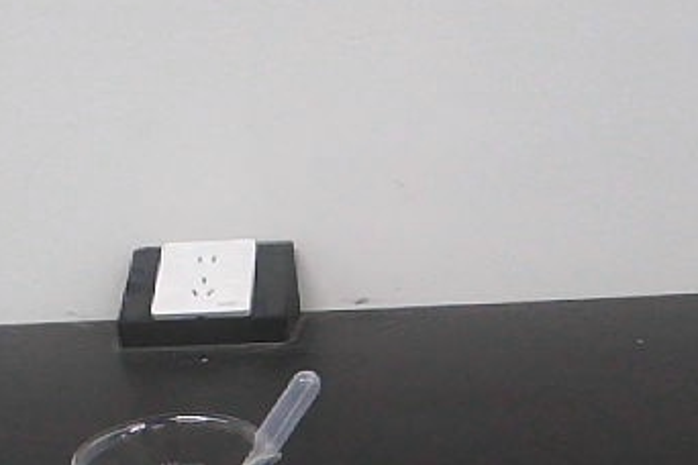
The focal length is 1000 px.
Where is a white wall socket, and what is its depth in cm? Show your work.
Location: (201, 280)
Edge pixels: (156, 281), (254, 276)
Size in pixels = √((254 - 156)² + (281 - 276)²) = 98 px
Physical size ≈ 8.4 cm
Distance from the camera = focal length · physical size / size in pixels = 1000 · 8.4 / 98 = 85.7 cm
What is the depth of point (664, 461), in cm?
57.1
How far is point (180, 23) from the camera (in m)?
0.836
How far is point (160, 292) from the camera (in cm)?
85.4
